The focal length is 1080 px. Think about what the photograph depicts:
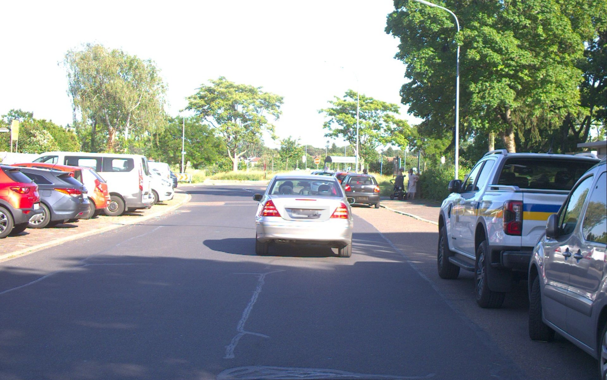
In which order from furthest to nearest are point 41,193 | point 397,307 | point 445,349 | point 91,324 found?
point 41,193
point 397,307
point 91,324
point 445,349

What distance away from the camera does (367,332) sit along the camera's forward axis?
34.9 ft

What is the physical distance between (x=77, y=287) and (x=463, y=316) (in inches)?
201

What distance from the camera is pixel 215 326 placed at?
10.6 meters

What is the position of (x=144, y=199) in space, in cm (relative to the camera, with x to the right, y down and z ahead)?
(-500, 40, 3438)

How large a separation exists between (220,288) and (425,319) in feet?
10.3

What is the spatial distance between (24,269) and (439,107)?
121ft

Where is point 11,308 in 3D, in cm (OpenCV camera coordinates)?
(-318, 133, 1188)

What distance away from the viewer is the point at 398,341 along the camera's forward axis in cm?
1013

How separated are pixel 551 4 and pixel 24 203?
29523 millimetres

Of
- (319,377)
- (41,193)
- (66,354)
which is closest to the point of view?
(319,377)

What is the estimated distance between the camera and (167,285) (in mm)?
14273

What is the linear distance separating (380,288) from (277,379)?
6.39 m

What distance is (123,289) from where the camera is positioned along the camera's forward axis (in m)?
13.7

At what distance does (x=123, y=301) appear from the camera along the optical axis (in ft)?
41.2

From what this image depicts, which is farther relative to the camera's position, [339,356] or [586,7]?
[586,7]

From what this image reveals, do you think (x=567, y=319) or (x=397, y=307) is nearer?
(x=567, y=319)

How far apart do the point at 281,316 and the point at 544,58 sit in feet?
141

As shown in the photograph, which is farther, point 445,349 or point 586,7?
point 586,7

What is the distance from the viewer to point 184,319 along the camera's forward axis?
11.2 meters

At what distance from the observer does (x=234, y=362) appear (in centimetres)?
884

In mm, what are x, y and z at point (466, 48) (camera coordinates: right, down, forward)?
(7063, -5870, 46481)

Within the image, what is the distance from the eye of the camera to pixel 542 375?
28.6ft
